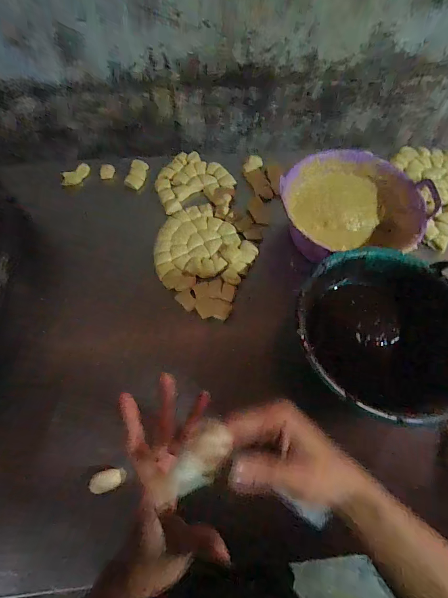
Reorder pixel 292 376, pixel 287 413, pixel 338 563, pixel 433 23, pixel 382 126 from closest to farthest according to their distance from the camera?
pixel 287 413 < pixel 338 563 < pixel 292 376 < pixel 433 23 < pixel 382 126

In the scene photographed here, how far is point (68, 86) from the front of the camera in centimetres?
89.0

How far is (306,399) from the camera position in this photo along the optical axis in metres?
0.60

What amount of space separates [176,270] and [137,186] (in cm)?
26.4

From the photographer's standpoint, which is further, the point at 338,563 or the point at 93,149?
the point at 93,149

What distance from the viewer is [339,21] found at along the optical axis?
32.79 inches

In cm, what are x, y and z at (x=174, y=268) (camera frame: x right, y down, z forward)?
(-10.4, -6.6, 64.8)

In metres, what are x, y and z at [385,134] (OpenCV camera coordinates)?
(0.609, -0.620, 1.150)

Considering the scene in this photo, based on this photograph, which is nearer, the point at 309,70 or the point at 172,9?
the point at 172,9

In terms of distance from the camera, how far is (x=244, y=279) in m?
0.66

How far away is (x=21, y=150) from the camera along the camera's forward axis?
965 mm

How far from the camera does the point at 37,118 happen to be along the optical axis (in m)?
0.92

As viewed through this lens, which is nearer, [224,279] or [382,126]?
[224,279]

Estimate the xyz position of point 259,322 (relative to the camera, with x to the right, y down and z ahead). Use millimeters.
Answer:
(75, 49, 636)

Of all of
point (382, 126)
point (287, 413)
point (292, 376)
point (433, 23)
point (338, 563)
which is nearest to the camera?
point (287, 413)

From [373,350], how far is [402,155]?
0.55 metres

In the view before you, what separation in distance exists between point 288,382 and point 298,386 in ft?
0.07

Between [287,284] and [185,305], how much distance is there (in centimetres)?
22.4

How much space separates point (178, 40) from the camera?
0.83 meters

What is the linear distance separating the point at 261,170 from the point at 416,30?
0.63m

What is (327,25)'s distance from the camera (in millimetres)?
837

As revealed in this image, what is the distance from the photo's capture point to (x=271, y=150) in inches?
43.74

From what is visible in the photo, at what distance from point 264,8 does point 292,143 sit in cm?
38.9
